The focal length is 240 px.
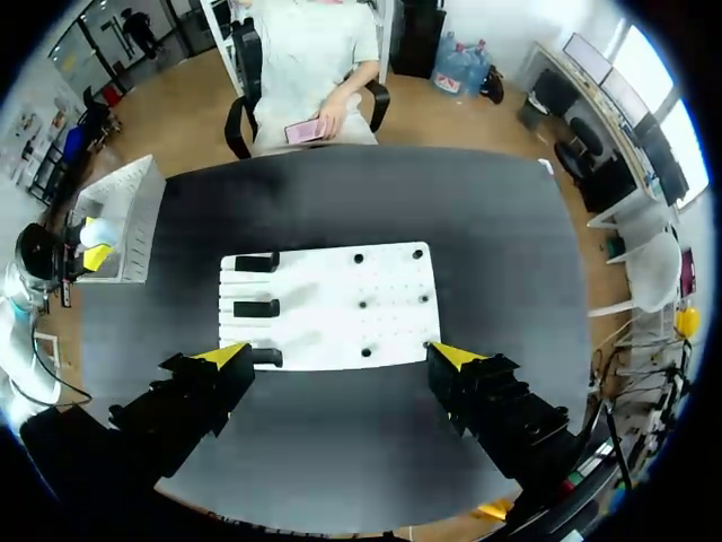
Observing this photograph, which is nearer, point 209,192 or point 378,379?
point 378,379

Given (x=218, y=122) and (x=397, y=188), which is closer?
(x=397, y=188)

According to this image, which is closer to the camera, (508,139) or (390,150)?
(390,150)

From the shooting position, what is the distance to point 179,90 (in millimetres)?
1668

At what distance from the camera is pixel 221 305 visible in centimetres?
29.9

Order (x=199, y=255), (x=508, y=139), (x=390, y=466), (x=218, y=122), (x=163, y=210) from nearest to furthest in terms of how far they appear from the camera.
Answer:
(x=390, y=466)
(x=199, y=255)
(x=163, y=210)
(x=508, y=139)
(x=218, y=122)

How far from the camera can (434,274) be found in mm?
316

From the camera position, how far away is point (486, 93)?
4.714 feet

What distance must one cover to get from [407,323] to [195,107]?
8.127 feet

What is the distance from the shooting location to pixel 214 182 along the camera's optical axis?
0.365 m

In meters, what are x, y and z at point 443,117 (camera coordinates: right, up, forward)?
(0.677, 1.028, 1.362)

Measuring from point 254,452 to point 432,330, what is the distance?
31.4cm

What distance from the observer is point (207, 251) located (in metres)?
0.329

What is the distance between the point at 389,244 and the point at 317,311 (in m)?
0.131

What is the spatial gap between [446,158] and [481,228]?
0.463ft

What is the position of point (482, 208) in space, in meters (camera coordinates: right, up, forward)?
(0.223, 0.092, 0.346)

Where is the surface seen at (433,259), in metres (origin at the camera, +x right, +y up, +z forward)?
(0.121, 0.006, 0.323)

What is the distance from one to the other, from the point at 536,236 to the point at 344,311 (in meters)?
0.366

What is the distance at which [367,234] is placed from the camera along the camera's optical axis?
33.3 cm

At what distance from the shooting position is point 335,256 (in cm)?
31.8

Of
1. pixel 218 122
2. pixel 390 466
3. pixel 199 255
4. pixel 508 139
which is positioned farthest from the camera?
pixel 218 122

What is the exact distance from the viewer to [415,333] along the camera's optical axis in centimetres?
29.0

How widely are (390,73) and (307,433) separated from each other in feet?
7.424
